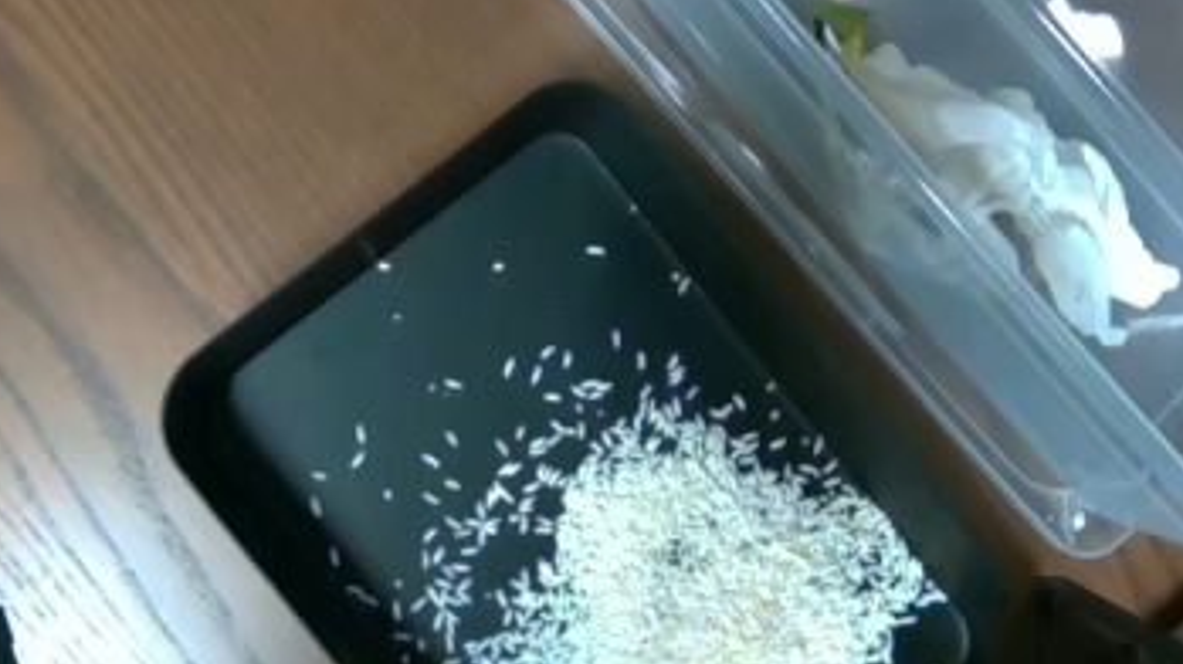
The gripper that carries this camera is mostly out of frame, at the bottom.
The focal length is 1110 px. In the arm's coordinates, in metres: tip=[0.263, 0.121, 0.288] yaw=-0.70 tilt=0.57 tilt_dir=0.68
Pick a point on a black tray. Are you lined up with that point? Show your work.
Black tray: pixel (550, 245)
Spot straight below the gripper: (390, 436)
Offset right in the image ≈ 0.056 m
Offset up in the image ≈ 0.070 m
Image right, in the arm's axes = (cos(yaw), sin(yaw)) = (cos(-0.70), sin(-0.70)) = (0.765, -0.644)
Image up, in the arm's axes = (-sin(yaw), cos(yaw)) = (0.644, 0.765)
Move = offset right × image right + offset up × image up = 0.056 × (0.765, -0.644) + 0.070 × (0.644, 0.765) = (0.088, 0.017) m
New position = tip + move = (0.263, 0.121) + (0.088, 0.017) = (0.351, 0.138) m
Length of the move = √(0.088² + 0.017²) = 0.090 m
Lined up (within 0.02 m)? 0.090 ≥ 0.02, so no
